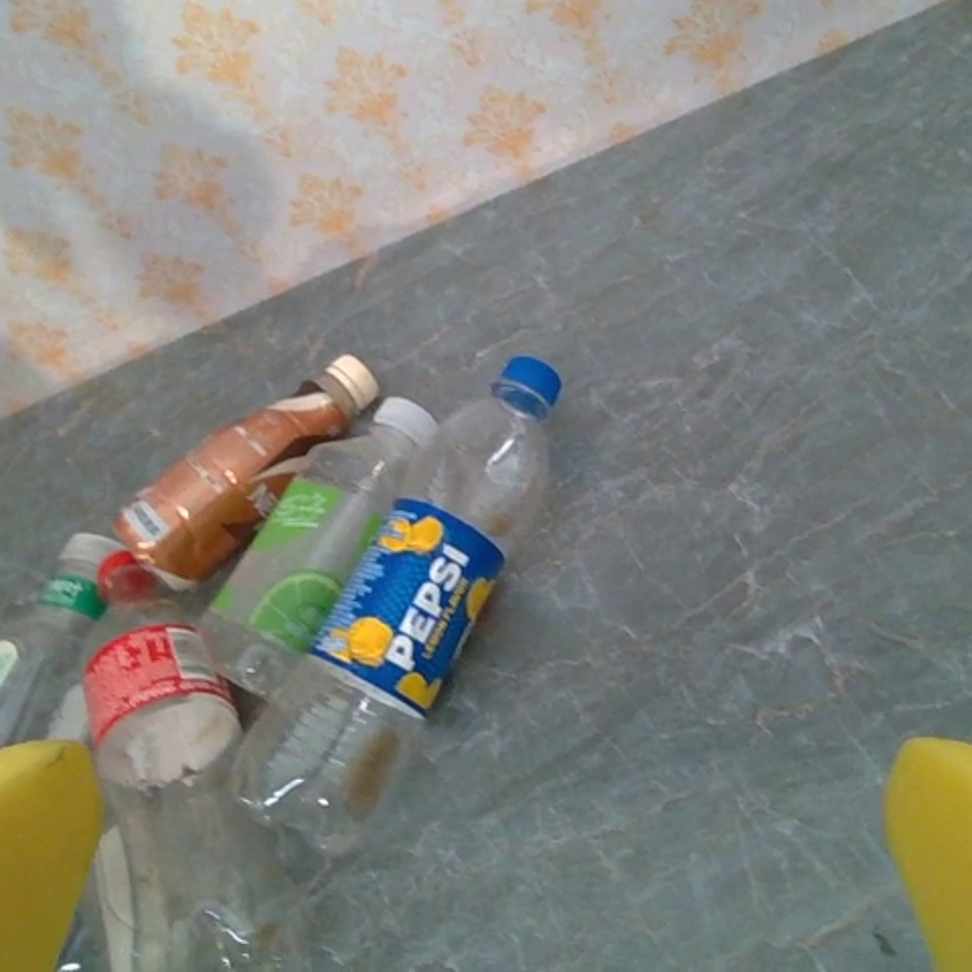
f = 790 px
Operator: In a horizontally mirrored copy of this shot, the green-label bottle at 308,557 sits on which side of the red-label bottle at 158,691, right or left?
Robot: left
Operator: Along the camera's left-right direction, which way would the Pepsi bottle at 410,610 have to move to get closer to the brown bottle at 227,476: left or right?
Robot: left
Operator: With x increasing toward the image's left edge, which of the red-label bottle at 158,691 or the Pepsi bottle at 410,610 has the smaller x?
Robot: the Pepsi bottle
